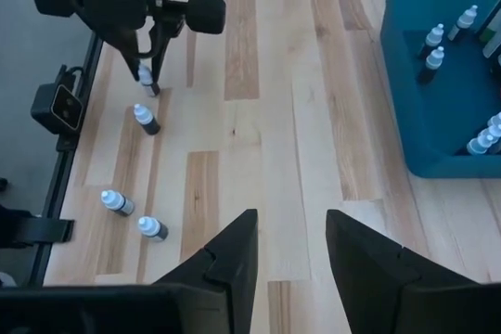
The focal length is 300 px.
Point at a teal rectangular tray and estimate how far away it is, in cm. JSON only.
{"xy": [444, 109], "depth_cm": 37.7}
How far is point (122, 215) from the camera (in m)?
0.334
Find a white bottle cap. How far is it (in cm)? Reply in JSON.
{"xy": [149, 226], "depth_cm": 29.2}
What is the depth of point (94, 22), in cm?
31.1
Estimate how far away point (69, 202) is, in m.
0.346
